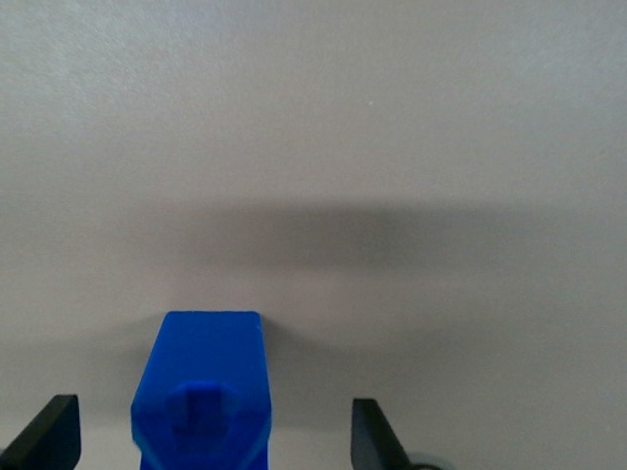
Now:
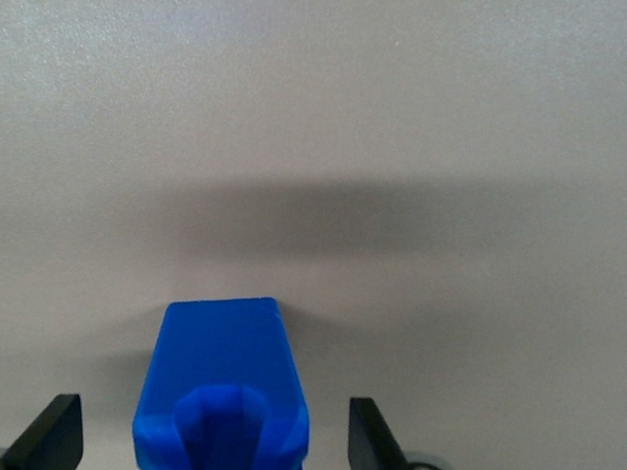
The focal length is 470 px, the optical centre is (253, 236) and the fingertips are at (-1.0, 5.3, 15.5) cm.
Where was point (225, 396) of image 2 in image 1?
[207, 390]
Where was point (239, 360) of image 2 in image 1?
[222, 362]
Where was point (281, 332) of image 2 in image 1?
[260, 341]
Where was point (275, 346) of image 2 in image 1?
[253, 353]
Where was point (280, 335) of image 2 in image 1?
[259, 344]
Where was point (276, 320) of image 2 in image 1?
[257, 331]
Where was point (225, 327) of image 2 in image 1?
[213, 334]
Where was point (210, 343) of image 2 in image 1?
[199, 347]
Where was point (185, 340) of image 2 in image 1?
[177, 344]
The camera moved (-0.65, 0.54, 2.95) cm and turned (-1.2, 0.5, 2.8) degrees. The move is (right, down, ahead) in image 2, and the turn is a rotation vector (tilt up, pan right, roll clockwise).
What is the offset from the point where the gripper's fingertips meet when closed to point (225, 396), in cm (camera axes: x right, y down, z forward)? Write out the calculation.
Same point in image 1: (207, 390)
Lens distortion: small
With the camera's turn undone = (207, 390) rotated by (1.2, -0.5, -2.8) degrees = (210, 381)
Shift in x = 210 − 225 = -15 px
Pixels from centre = 210 − 253 = -43 px
Depth = (focal length × move right − pixels from centre × move ahead) ÷ shift = (470 × (-0.65) − (-43) × 2.95) ÷ (-15) = (-305.5 − (-126.85)) ÷ (-15) = -178.65 ÷ (-15) = 11.9 cm
Right of the camera = (x − centre x) × depth ÷ focal length = (225 − 253) × 11.9 ÷ 470 = -0.7 cm
Down from the camera = (y − centre y) × depth ÷ focal length = (396 − 236) × 11.9 ÷ 470 = 4.1 cm
From the fingertips = (right, down, depth) − fingertips = (-0.7, 4.1, 11.9) − (-1.0, 5.3, 15.5) = (0.3, -1.2, -3.6) cm
Would the fingertips close on that exact spot? maybe
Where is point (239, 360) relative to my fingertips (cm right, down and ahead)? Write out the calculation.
Same point in image 1: (222, 362)
Lens distortion: small
With the camera's turn undone = (222, 362) rotated by (1.2, -0.5, -2.8) degrees = (224, 353)
Shift in x = 224 − 239 = -15 px
Pixels from centre = 224 − 253 = -29 px
Depth = (focal length × move right − pixels from centre × move ahead) ÷ shift = (470 × (-0.65) − (-29) × 2.95) ÷ (-15) = (-305.5 − (-85.55)) ÷ (-15) = -219.95 ÷ (-15) = 14.7 cm
Right of the camera = (x − centre x) × depth ÷ focal length = (239 − 253) × 14.7 ÷ 470 = -0.4 cm
Down from the camera = (y − centre y) × depth ÷ focal length = (360 − 236) × 14.7 ÷ 470 = 3.9 cm
From the fingertips = (right, down, depth) − fingertips = (-0.4, 3.9, 14.7) − (-1.0, 5.3, 15.5) = (0.6, -1.4, -0.8) cm
Would the fingertips close on that exact spot? maybe
